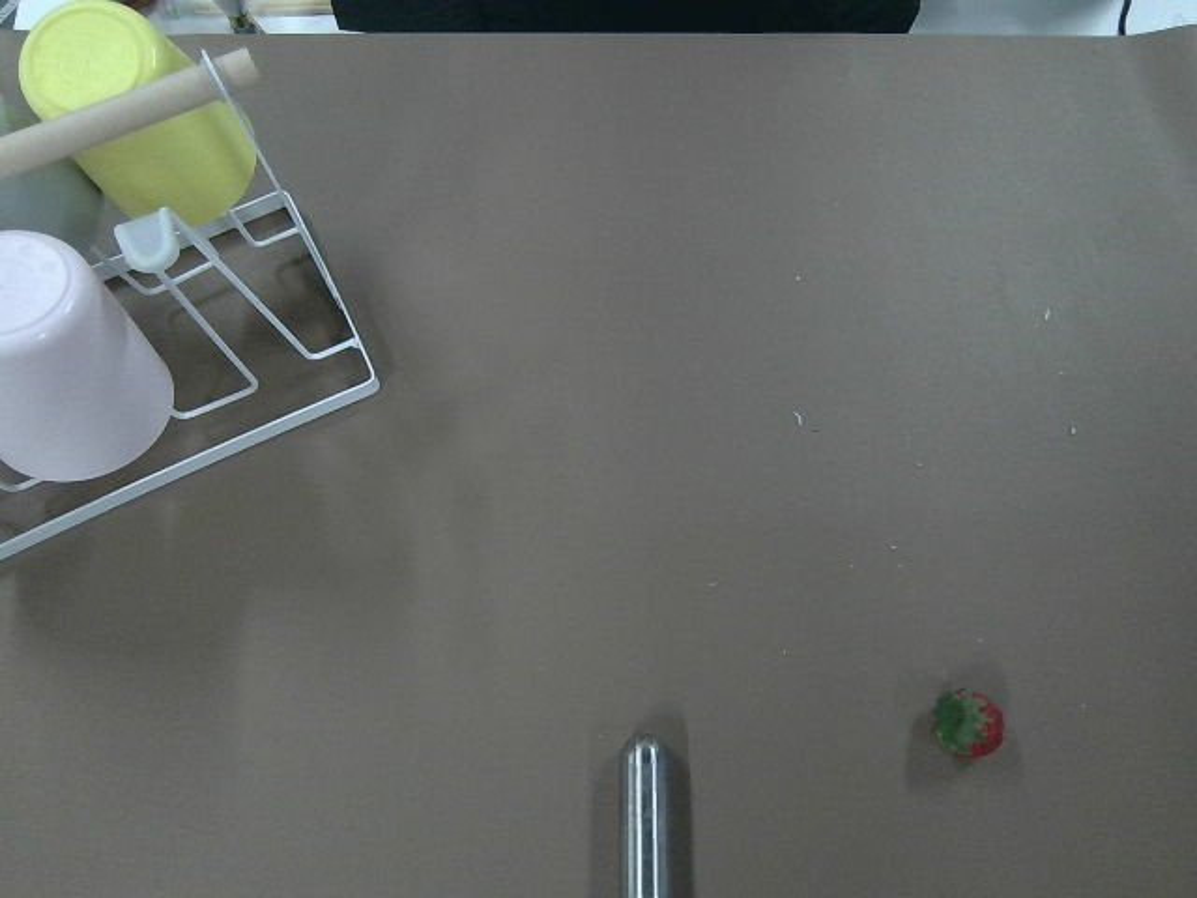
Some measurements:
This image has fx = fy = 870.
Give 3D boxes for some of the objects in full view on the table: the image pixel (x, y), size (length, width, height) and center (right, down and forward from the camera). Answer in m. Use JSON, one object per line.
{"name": "red strawberry", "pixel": [967, 723], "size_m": [0.030, 0.026, 0.028], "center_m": [0.178, 0.133, 0.420]}

